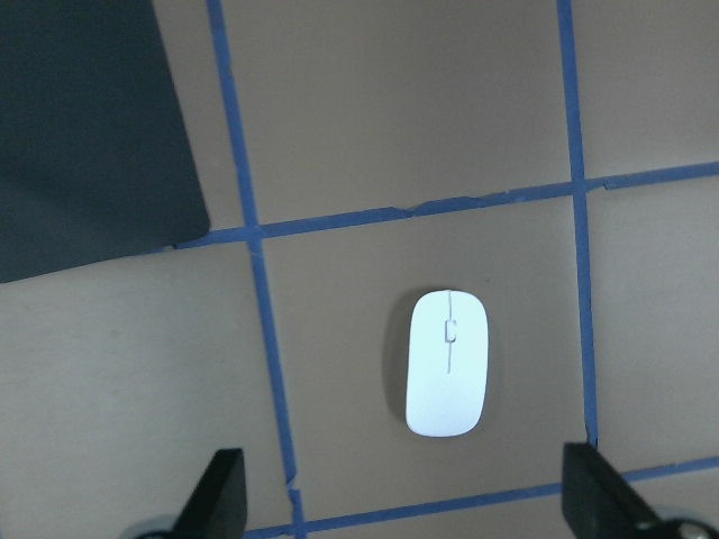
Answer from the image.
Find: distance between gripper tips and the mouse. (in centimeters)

22.1 cm

